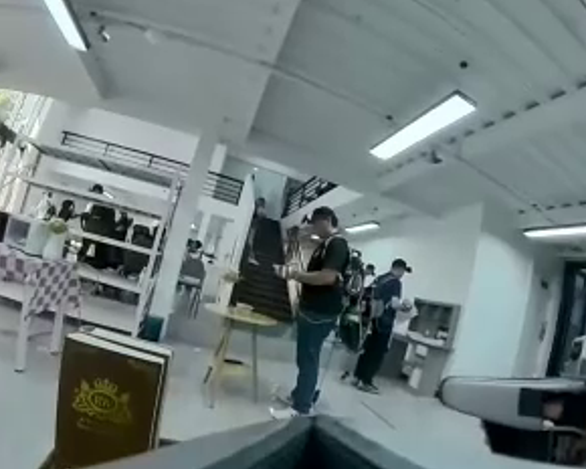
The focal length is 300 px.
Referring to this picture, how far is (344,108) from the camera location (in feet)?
9.685

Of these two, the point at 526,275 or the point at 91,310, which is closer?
the point at 91,310

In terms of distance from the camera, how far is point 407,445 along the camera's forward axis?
1.944 m

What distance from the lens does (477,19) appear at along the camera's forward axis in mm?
1543

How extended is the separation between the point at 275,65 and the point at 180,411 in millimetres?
2850

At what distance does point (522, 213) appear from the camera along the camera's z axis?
385.6 cm

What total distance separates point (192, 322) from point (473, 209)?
161.95 inches

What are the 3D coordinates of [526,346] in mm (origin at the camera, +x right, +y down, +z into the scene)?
(3697, 1709, 3841)

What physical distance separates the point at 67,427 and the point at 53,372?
2.043 m

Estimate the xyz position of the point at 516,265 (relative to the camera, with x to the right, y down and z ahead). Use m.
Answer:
(3.320, 0.403, 3.865)

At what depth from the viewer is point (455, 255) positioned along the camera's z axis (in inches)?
156.43

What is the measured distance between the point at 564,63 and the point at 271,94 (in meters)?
2.549

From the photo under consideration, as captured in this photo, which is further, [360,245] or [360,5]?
[360,245]

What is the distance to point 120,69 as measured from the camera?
300.8 cm

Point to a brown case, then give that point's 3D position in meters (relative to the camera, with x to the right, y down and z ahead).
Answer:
(108, 401), at (-0.273, 0.235, 0.367)

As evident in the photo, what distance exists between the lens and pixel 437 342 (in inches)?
138.65

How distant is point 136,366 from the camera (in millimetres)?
383

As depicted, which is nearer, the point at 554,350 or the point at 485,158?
the point at 485,158
